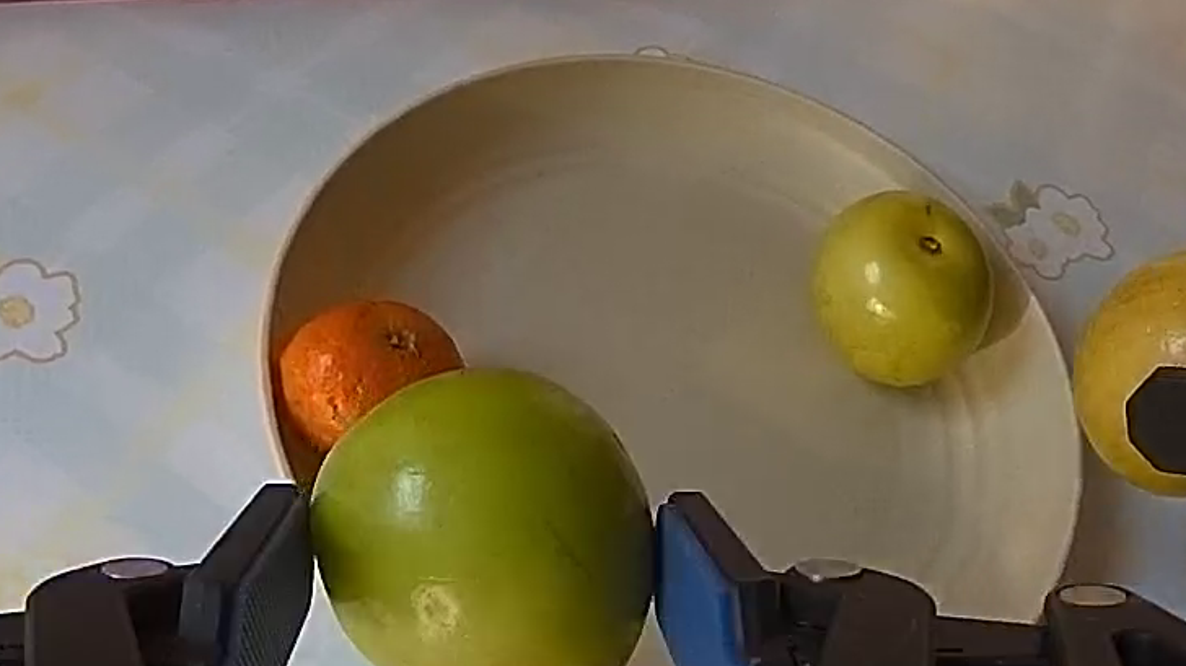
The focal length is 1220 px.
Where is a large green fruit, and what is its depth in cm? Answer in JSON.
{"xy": [481, 567], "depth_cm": 13.4}
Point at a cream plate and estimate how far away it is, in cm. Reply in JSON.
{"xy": [665, 249], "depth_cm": 31.6}
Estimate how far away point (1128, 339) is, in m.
0.20
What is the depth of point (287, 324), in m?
0.27
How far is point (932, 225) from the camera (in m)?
0.28
